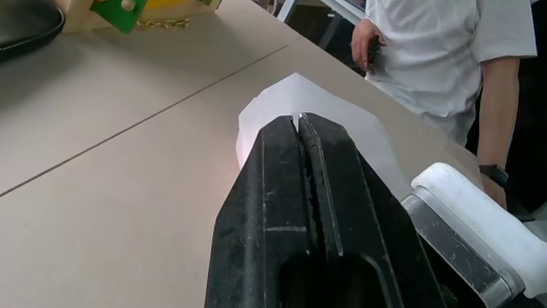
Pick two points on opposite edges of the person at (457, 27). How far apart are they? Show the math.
Physical size ≈ 44.5 cm
Edge pixels: (366, 10), (535, 43)
Apparent size = √((535 - 366)² + (43 - 10)²) = 172 px
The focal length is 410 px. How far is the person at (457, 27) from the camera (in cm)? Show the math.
Distance from the camera = focal length · physical size / apparent size = 410 · 44.5 / 172 = 106.1 cm
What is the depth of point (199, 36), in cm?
54.8
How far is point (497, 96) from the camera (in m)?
0.902
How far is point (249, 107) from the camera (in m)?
0.369
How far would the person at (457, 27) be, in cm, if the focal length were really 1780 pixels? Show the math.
Distance from the camera = focal length · physical size / apparent size = 1780 · 44.5 / 172 = 460.5 cm
